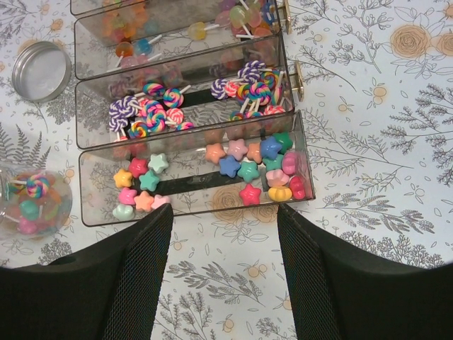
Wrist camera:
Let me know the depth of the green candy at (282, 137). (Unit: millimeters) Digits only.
295

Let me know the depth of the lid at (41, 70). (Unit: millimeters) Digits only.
390

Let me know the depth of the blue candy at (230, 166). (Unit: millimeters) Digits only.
302

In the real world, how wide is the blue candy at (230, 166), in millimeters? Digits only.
23

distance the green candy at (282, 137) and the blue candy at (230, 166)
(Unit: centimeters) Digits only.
6.3

